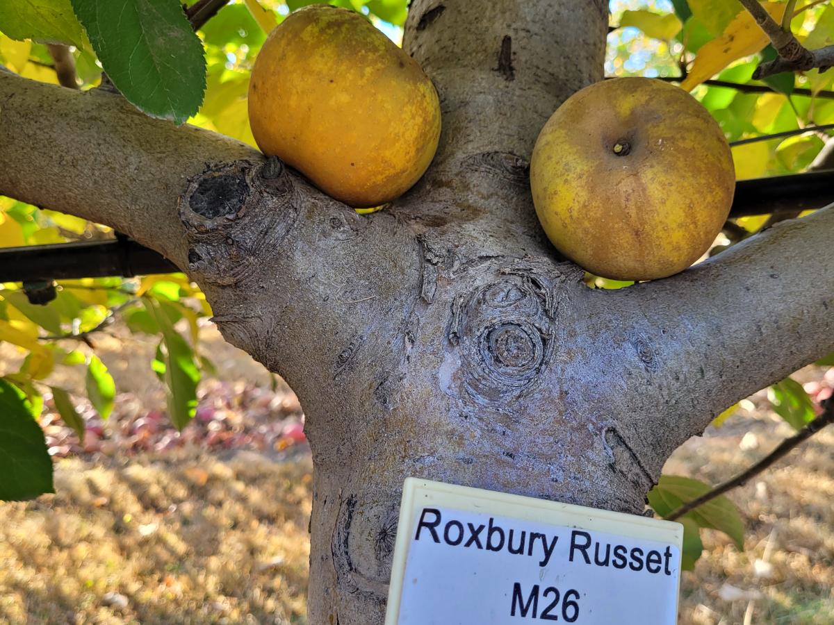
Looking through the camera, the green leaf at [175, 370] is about 24.1 inches away.
